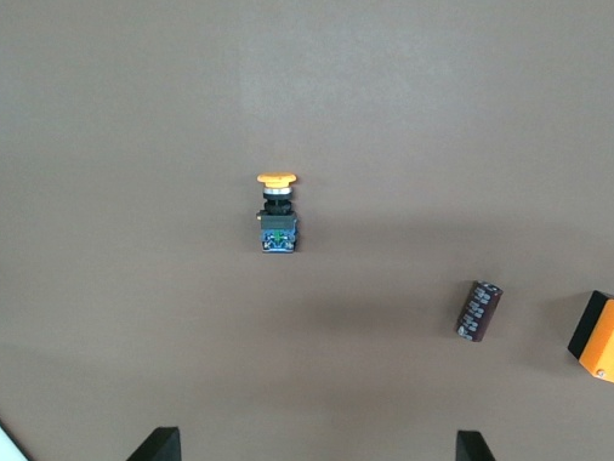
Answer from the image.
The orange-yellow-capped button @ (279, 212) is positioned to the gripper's left.
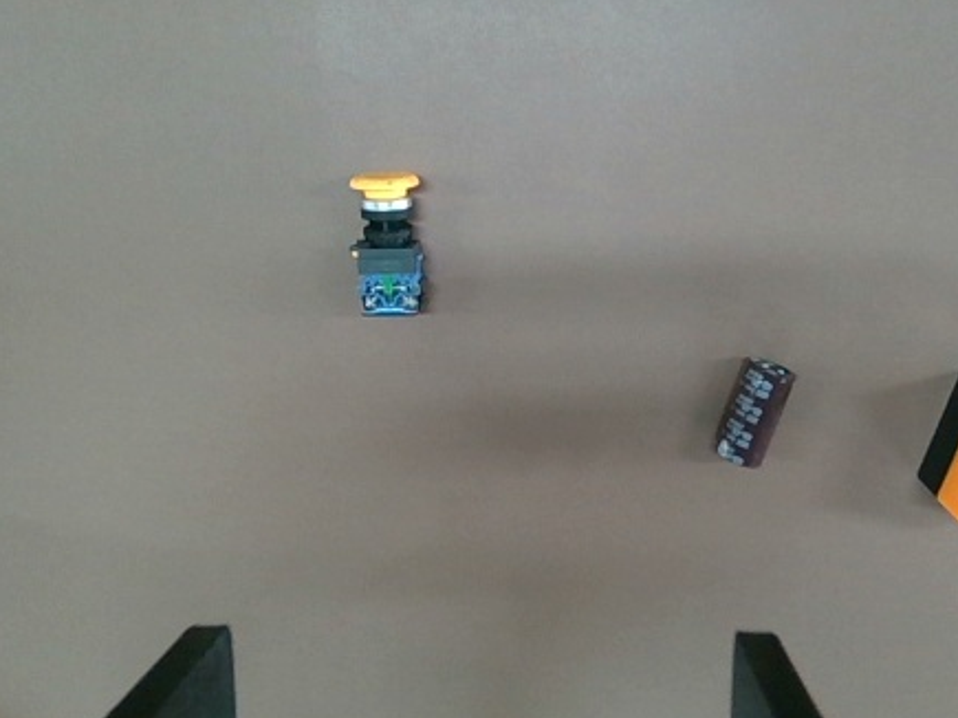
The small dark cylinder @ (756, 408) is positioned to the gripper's right.
